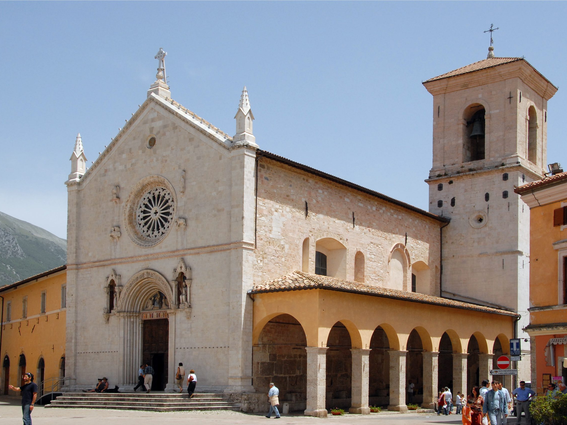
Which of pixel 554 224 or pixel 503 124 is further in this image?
pixel 503 124

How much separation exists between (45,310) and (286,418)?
1914 centimetres

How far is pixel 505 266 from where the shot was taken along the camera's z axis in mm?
36782

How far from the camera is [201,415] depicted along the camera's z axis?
2405cm

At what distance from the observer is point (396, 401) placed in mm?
28792

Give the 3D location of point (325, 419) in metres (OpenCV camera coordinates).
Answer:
(1.35, 6.72, 24.18)

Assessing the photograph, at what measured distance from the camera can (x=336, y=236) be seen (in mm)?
31092

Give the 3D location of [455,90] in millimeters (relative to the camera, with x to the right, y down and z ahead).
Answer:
(9332, -6626, 40391)

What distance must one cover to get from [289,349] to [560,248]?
10.7 m

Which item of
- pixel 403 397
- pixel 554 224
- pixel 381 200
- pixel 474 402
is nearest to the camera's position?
pixel 474 402

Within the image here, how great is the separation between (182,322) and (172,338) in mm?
776

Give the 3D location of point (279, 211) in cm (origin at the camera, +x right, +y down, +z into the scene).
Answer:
(-16, -4, 2849)

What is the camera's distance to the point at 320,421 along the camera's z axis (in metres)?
23.4

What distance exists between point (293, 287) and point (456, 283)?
15483 millimetres

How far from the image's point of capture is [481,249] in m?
37.7

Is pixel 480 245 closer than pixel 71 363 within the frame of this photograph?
No

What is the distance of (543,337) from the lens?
2395cm

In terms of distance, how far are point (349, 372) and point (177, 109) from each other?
43.6 feet

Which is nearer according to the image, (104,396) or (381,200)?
(104,396)

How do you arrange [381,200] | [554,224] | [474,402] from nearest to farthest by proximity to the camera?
[474,402] → [554,224] → [381,200]

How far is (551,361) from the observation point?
23.4 metres

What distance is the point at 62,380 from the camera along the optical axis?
114 feet

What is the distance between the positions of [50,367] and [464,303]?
20.6 m
